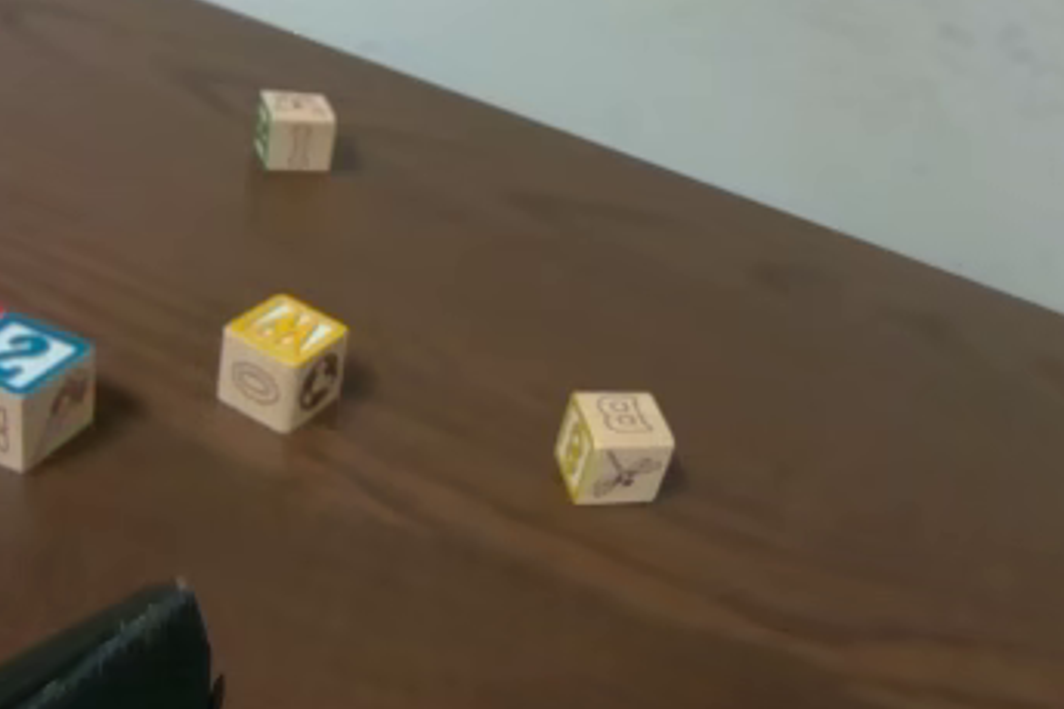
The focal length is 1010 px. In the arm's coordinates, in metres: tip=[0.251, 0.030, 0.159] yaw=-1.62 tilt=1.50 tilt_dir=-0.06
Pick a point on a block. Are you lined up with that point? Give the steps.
Block: pixel (279, 376)
Spot straight below the gripper: below the picture
Gap right in the picture: about -0.101 m
Gap up in the picture: about 0.209 m
Picture right, in the arm's axes = (cos(yaw), sin(yaw)) = (cos(-1.62), sin(-1.62)) = (-0.049, -0.999)
Picture up, in the arm's axes = (-sin(yaw), cos(yaw)) = (0.999, -0.049)
Move = gap right * picture right + gap up * picture up = -0.101 * (-0.049, -0.999) + 0.209 * (0.999, -0.049) = (0.214, 0.091) m
Goal = tip + move = (0.251, 0.030) + (0.214, 0.091) = (0.465, 0.121) m
Distance to move = sqrt(0.214^2 + 0.091^2) = 0.233 m
Lined up (within 0.02 m)? 0.233 >= 0.02, so no
